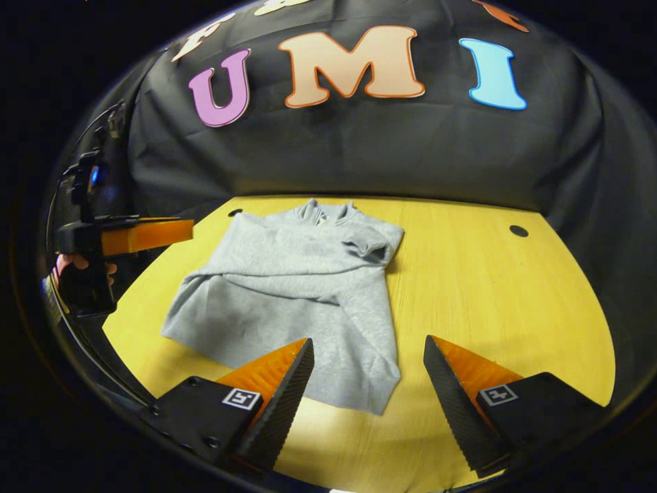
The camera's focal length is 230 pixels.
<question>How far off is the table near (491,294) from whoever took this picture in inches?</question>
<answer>10.3 in</answer>
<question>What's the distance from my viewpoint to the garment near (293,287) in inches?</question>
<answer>13.2 in</answer>
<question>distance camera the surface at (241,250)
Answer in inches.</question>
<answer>16.1 in</answer>
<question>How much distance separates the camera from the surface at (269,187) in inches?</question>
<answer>26.9 in</answer>
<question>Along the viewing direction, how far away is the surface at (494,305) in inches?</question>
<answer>9.6 in</answer>
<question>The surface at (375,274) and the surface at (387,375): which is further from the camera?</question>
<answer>the surface at (375,274)</answer>
